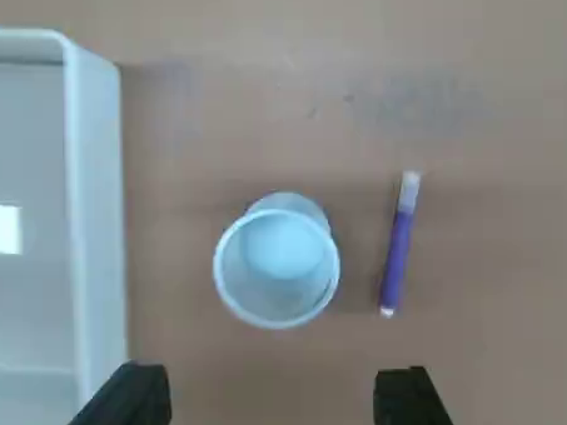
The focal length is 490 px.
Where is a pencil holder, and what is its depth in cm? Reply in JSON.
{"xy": [274, 260], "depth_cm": 44.4}
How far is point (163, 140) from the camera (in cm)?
42.7
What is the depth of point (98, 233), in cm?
38.2
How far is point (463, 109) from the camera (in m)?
0.418
